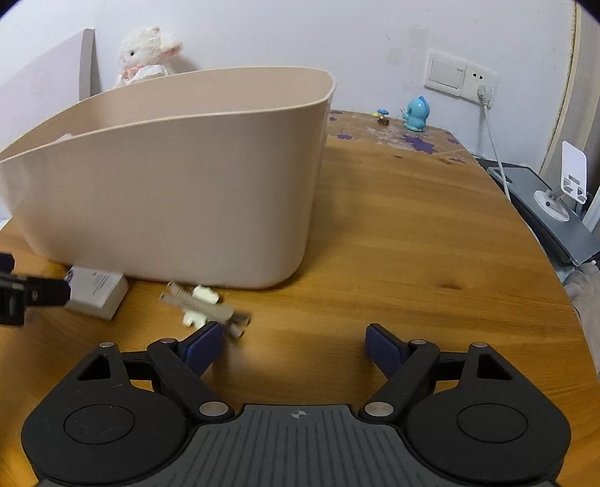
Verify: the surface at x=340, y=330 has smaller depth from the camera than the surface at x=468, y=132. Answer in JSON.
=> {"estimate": true}
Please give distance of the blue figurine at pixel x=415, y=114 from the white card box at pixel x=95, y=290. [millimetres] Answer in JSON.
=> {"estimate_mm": 546}
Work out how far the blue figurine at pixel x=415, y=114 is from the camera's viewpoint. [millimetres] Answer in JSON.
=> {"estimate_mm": 441}
